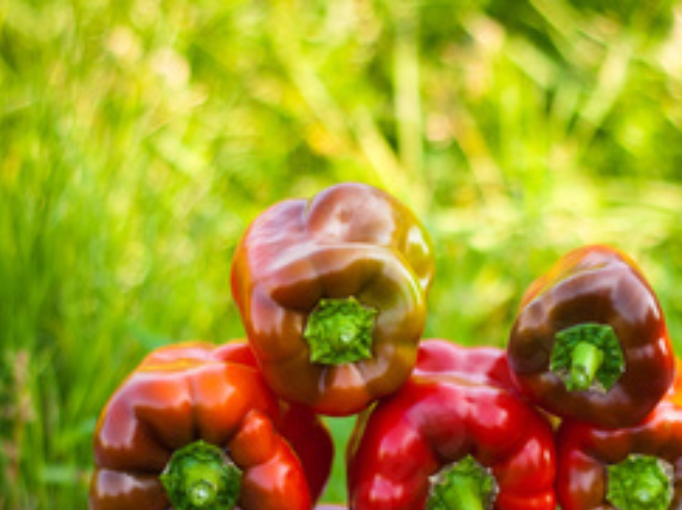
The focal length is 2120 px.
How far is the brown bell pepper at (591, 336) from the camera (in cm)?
73.7
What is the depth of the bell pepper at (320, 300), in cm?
73.9
